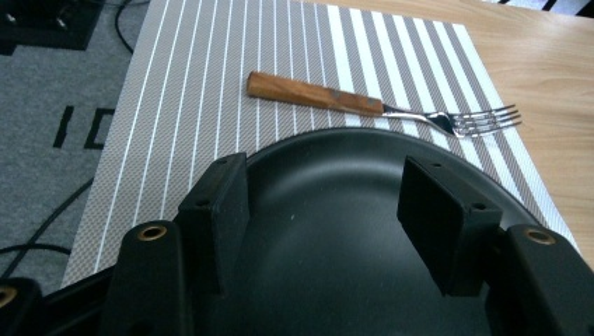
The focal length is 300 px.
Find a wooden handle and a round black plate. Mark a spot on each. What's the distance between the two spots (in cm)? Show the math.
Wooden handle: at (269, 87), depth: about 20.6 cm
Round black plate: at (332, 279), depth: about 15.6 cm
Gap across the image: about 11.8 cm
Depth gap = 20.6 - 15.6 = 5.0 cm
Total distance = sqrt(gap across the image^2 + depth gap^2) = sqrt(11.8^2 + 5.0^2) = 12.8 cm
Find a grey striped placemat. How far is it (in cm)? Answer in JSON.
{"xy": [397, 59], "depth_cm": 26.6}
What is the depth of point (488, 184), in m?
0.182
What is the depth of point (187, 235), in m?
0.072
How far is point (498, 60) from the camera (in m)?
0.296
